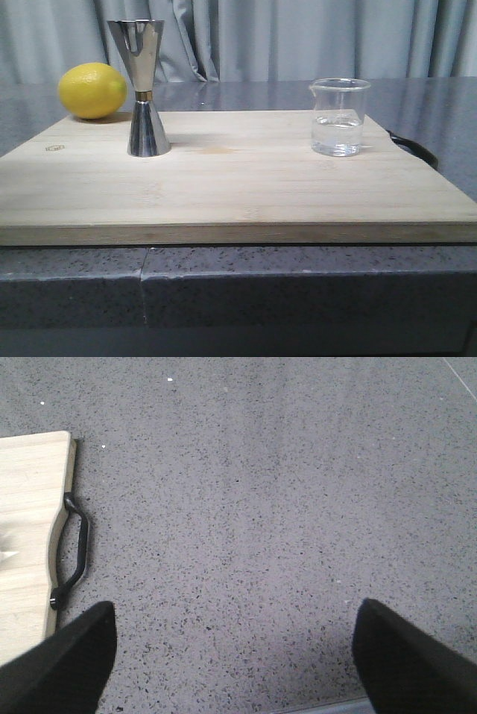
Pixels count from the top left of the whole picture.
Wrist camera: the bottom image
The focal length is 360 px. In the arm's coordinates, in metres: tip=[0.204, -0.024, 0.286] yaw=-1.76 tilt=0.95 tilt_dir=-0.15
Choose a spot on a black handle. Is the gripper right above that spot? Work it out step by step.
Black handle: pixel (82, 540)
Where the gripper would land: (258, 707)
Gap right in the picture ≈ -0.147 m
Gap up in the picture ≈ 0.137 m
Picture right, in the arm's axes = (cos(yaw), sin(yaw)) = (cos(-1.76), sin(-1.76)) = (-0.188, -0.982)
Picture up, in the arm's axes = (-sin(yaw), cos(yaw)) = (0.982, -0.188)
Move = gap right × picture right + gap up × picture up = -0.147 × (-0.188, -0.982) + 0.137 × (0.982, -0.188) = (0.162, 0.119) m
Goal = tip + move = (0.204, -0.024) + (0.162, 0.119) = (0.366, 0.095) m
Length of the move = √(0.162² + 0.119²) = 0.201 m
Lined up (within 0.02 m)? 0.201 ≥ 0.02, so no
